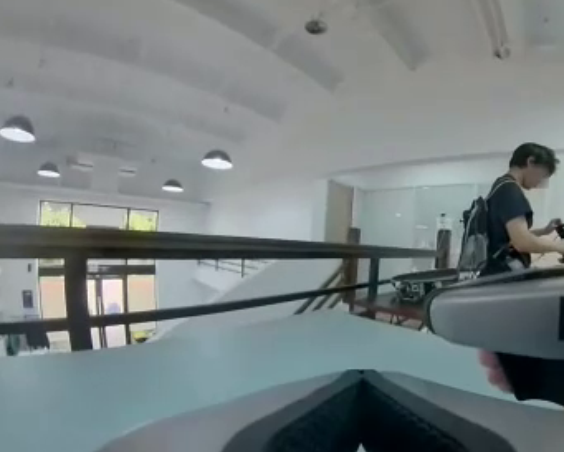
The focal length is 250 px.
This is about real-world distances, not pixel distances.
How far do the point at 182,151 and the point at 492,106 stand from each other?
6.302 m

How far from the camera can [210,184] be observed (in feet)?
23.268

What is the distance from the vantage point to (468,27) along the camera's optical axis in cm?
193.5

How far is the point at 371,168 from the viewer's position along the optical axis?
340.9 cm

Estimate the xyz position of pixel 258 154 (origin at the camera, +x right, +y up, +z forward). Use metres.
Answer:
(-0.526, 1.523, 5.469)

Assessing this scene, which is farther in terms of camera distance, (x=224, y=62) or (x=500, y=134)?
(x=224, y=62)

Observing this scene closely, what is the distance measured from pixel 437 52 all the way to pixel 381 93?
98.5 cm

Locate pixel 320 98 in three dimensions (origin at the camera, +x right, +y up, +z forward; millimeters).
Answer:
(580, 2270, 4212)

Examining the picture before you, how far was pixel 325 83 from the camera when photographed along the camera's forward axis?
380.4 centimetres

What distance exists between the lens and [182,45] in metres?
3.316

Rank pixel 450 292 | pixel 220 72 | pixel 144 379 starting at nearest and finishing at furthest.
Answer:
pixel 450 292 < pixel 144 379 < pixel 220 72

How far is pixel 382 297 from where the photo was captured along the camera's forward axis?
133.7 cm

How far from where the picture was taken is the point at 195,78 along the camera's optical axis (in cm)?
402.9

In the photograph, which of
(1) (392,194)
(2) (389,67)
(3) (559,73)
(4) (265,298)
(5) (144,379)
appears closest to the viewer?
(5) (144,379)

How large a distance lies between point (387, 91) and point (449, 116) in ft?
3.457

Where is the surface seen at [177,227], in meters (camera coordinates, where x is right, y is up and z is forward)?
(-2.815, -0.022, 6.898)

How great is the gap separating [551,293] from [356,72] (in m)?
4.344

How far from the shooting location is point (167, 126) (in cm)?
511.3

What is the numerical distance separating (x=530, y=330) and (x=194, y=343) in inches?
28.19

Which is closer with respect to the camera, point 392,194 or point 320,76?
point 320,76

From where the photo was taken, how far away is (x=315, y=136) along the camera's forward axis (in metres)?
4.247

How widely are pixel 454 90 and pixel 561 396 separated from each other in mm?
3548

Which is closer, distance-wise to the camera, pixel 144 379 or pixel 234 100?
pixel 144 379
